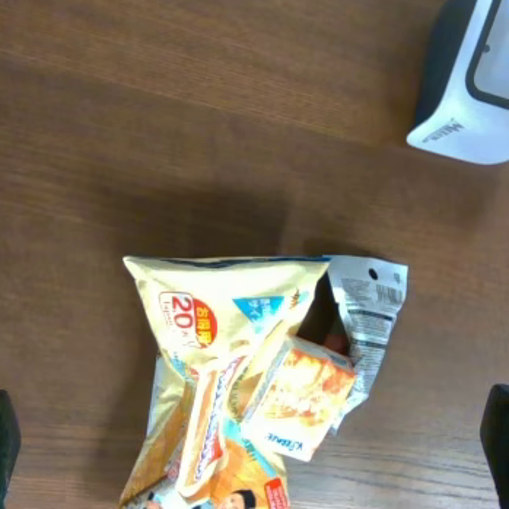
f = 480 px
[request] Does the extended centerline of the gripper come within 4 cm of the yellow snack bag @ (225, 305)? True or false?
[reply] false
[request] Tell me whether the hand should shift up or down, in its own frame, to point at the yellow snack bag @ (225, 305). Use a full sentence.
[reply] In gripper coordinates, the vertical direction toward the yellow snack bag @ (225, 305) is down.
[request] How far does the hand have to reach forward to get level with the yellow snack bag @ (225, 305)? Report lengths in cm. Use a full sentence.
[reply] The fingertips would draw level with the yellow snack bag @ (225, 305) after a forward move of 17.0 cm.
